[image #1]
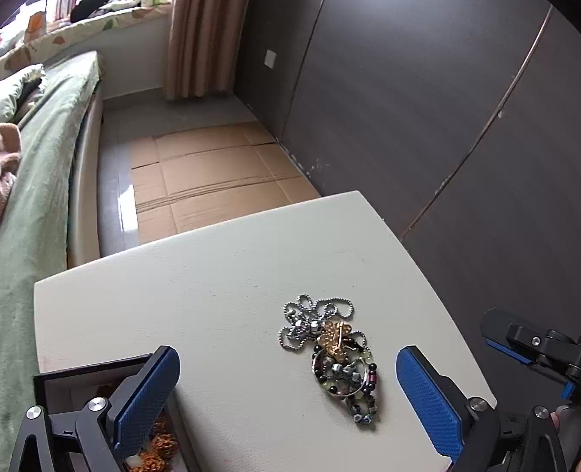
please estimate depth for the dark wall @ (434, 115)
Around 54.5 centimetres.
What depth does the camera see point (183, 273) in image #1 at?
Around 24.2 centimetres.
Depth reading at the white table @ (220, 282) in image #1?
Around 24.5 centimetres.
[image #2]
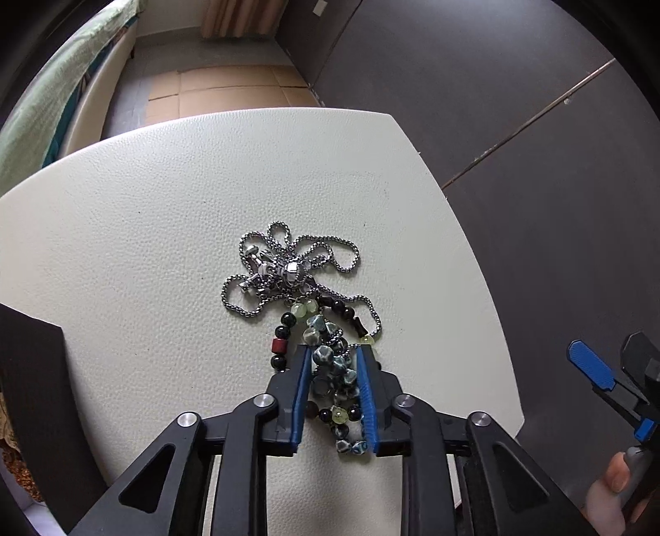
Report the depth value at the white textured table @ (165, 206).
Around 11.9 centimetres.
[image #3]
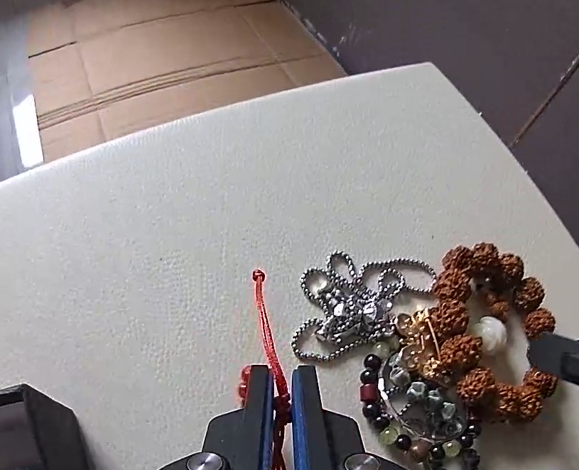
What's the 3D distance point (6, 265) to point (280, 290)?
Around 13.8 centimetres.
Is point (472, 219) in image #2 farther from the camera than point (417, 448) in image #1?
Yes.
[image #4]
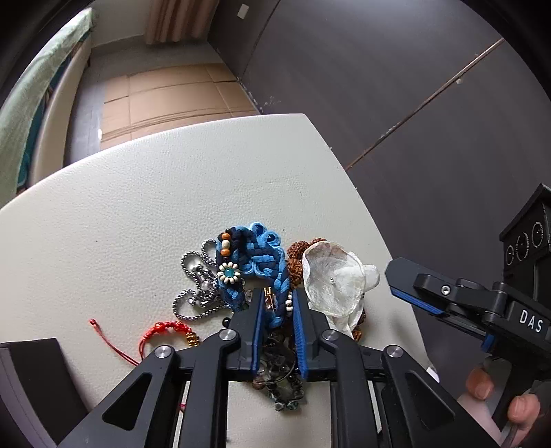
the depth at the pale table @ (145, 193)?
Around 13.4 centimetres.
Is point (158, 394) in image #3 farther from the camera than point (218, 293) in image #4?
Yes.
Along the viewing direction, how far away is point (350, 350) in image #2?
Around 13.7 centimetres.
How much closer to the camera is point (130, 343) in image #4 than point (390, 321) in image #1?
15.9 centimetres.
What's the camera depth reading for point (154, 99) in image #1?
Around 131.7 centimetres.
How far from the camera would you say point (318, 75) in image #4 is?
Around 53.0 centimetres.
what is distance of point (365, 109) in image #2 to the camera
Around 67.8 centimetres.
